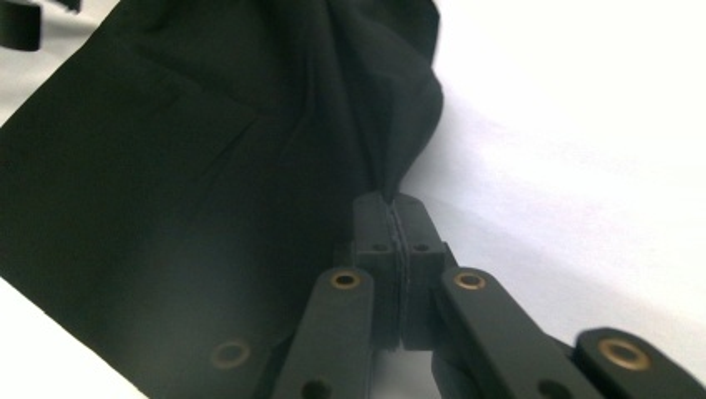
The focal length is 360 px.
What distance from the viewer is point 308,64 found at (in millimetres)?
168

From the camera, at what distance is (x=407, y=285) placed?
78 mm

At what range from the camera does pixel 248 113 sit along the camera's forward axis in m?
0.17

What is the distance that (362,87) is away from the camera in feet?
0.52

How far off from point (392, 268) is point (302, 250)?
0.179ft

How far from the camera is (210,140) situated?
6.50 inches

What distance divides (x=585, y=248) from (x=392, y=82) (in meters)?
0.10

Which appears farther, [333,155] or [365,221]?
[333,155]

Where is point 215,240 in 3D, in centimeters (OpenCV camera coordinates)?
(-5.2, 1.6, 13.7)

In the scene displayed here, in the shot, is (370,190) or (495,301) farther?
(370,190)

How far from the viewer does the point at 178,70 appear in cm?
17.9

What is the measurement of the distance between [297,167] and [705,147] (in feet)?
0.53

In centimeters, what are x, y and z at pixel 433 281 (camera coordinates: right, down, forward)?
(1.7, 1.8, 7.8)

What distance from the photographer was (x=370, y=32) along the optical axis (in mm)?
168

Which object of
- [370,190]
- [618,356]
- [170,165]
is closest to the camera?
[618,356]

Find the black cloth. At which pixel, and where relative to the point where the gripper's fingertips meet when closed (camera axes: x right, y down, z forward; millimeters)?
(207, 150), offset (-74, -28, 51)

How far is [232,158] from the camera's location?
0.527 feet

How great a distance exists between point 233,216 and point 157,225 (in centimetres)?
3.0
